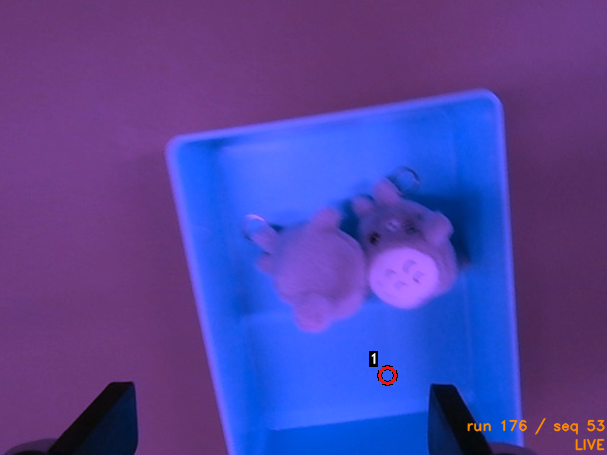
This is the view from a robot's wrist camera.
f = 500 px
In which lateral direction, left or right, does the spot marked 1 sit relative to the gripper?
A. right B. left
A

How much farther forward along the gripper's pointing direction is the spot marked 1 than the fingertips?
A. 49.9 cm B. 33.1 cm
B

